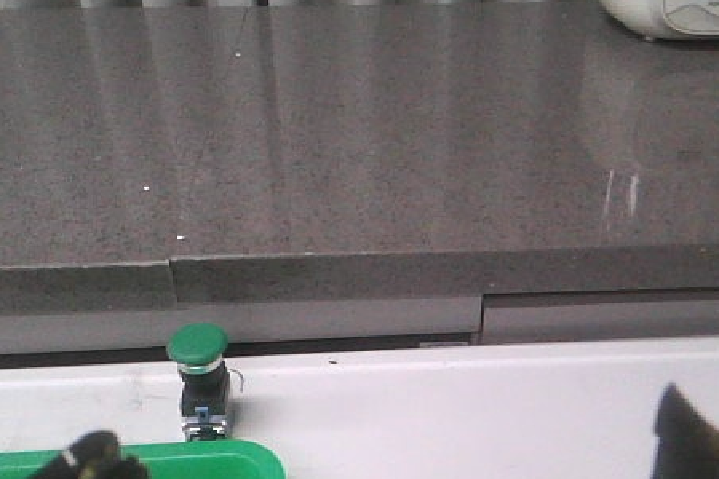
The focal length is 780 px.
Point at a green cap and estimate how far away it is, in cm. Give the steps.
Location: (198, 344)
Edge pixels: (168, 344), (226, 344)
Apparent size = 226 - 168 = 58 px
True size: about 3.7 cm
Distance = focal length * true size / apparent size = 780 * 3.7 / 58 = 49.8 cm
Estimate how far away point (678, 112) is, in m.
0.774
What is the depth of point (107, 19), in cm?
103.3
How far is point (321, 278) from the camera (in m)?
0.570
